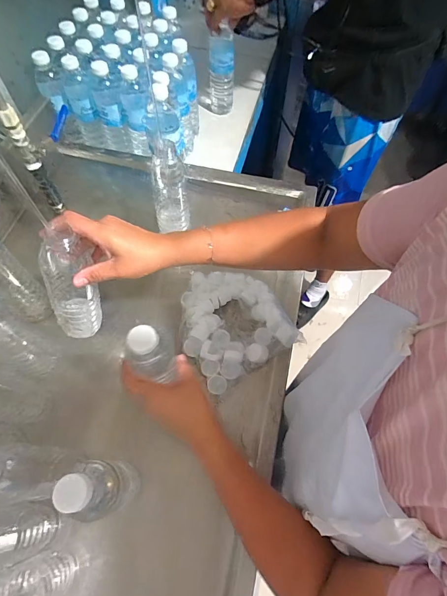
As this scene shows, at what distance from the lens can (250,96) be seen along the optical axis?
101.7 cm

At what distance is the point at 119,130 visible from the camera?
2.568 feet

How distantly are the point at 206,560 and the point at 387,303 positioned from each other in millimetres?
459

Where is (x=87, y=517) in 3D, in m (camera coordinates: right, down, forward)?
(-0.131, 0.212, 0.296)

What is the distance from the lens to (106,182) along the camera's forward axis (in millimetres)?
794

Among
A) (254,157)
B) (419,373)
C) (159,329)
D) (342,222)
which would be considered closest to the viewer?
(419,373)

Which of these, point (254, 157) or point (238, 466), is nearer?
point (238, 466)

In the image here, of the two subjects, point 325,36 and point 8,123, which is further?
point 325,36

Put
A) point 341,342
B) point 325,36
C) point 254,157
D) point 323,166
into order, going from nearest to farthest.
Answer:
point 341,342
point 325,36
point 323,166
point 254,157

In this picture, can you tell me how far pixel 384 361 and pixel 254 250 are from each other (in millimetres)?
226

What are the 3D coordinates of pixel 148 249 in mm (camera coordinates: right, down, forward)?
(-91, -57, 405)

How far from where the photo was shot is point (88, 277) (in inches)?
15.39

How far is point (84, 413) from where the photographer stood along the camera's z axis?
53.6cm

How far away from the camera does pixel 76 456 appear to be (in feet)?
1.50

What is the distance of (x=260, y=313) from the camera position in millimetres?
577

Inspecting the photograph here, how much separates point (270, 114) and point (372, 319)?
1.19m

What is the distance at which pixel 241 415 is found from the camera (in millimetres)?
504

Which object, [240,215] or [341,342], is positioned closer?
[341,342]

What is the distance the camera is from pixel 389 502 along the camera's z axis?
0.653 ft

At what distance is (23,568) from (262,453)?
342mm

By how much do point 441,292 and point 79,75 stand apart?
2.604ft

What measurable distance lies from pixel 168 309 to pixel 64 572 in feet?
1.37

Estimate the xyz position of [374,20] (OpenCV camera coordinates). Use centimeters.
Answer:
(33.6, -60.9, 76.8)
